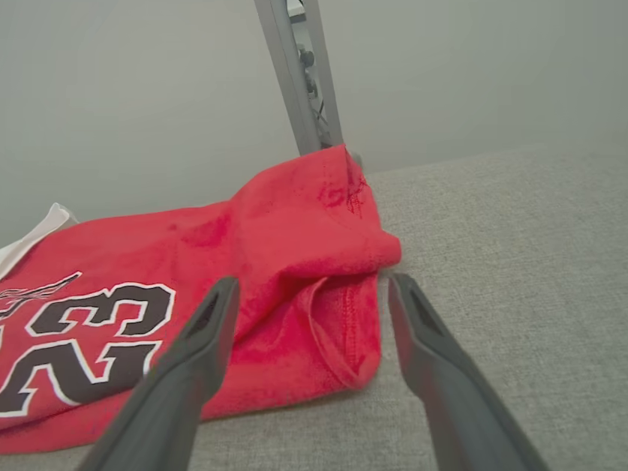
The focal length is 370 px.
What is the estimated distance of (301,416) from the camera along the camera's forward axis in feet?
0.49

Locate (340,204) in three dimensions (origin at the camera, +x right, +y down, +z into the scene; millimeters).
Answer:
(17, -21, 252)

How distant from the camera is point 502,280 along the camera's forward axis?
183mm

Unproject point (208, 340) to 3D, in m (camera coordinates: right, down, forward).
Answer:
(-0.024, 0.024, 0.081)

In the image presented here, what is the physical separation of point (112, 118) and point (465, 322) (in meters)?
0.55

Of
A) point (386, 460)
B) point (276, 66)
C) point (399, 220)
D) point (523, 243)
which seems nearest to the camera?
point (386, 460)

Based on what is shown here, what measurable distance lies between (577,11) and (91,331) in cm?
59.5

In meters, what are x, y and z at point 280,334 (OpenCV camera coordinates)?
(-0.016, 0.047, 0.172)

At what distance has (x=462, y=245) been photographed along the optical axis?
0.21 metres

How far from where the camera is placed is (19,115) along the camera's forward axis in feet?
1.71

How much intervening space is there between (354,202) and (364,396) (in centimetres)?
14.3

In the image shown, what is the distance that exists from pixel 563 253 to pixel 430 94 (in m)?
0.39

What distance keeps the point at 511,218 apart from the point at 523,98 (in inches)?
15.00

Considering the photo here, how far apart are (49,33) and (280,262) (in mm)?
504

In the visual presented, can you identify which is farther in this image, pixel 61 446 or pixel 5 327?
pixel 5 327

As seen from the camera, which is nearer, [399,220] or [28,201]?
[399,220]

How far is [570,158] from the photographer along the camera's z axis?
25.8 centimetres

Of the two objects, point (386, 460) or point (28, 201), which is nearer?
point (386, 460)

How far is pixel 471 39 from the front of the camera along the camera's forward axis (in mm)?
469

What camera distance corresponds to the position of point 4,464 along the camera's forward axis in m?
0.16

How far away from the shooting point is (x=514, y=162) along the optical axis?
0.27 metres

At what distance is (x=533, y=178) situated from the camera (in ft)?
0.82

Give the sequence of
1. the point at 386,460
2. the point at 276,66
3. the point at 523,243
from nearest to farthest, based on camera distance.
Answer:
1. the point at 386,460
2. the point at 523,243
3. the point at 276,66
